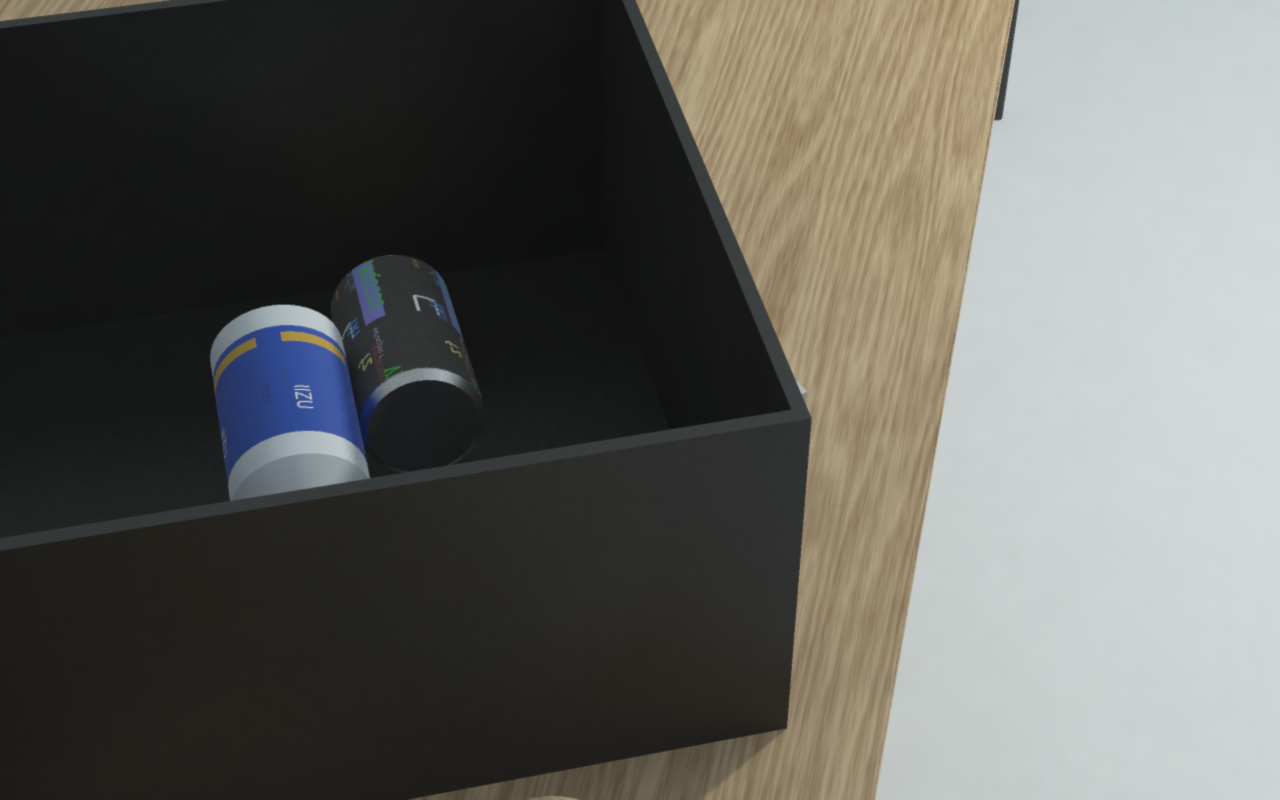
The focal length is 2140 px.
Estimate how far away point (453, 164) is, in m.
1.295
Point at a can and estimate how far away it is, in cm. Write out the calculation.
Location: (407, 364)
Edge pixels: (350, 377), (465, 348)
Size in the image = sqrt((465 - 350)^2 + (377 - 348)^2) = 119 px
Real size: about 6.2 cm
Distance from the camera = focal length * real size / size in the image = 2140 * 6.2 / 119 = 111.5 cm
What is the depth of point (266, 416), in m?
1.048
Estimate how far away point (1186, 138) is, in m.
2.760
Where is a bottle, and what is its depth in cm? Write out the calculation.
Location: (285, 403)
Edge pixels: (217, 408), (351, 387)
Size in the image = sqrt((351 - 217)^2 + (408 - 387)^2) = 136 px
Real size: about 6.8 cm
Distance from the camera = focal length * real size / size in the image = 2140 * 6.8 / 136 = 107.0 cm
